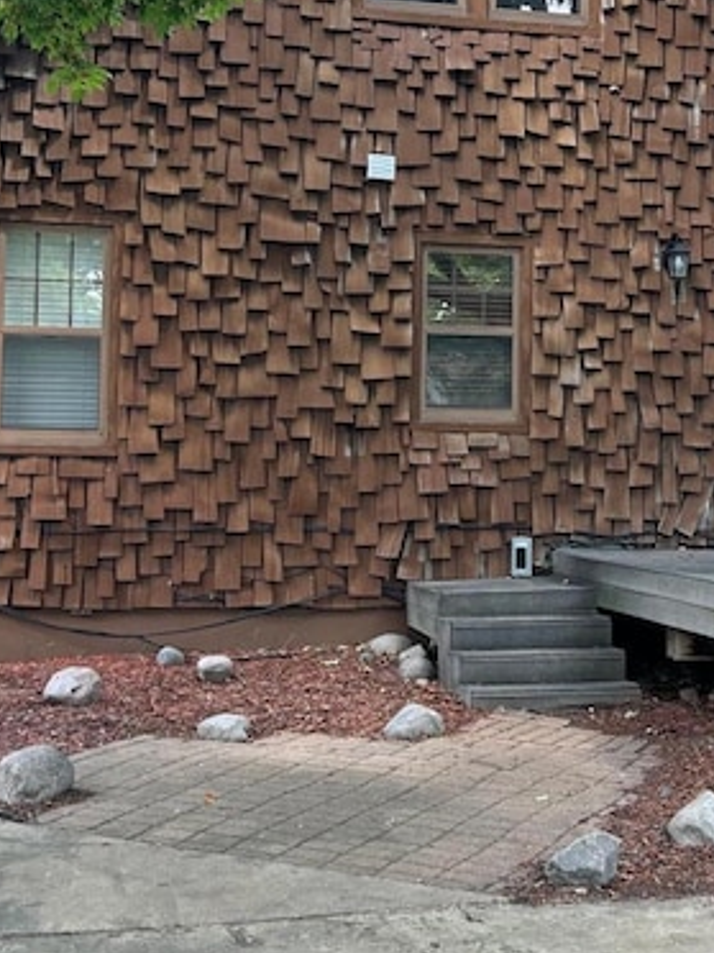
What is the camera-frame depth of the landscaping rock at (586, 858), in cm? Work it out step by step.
Edges: (543, 865), (620, 865)
True size across the line of sight ≈ 24.7 cm
Apparent size = 620 - 543 = 77 px
Focal length ≈ 1360 px
Distance = focal length * true size / apparent size = 1360 * 24.7 / 77 = 436.3 cm
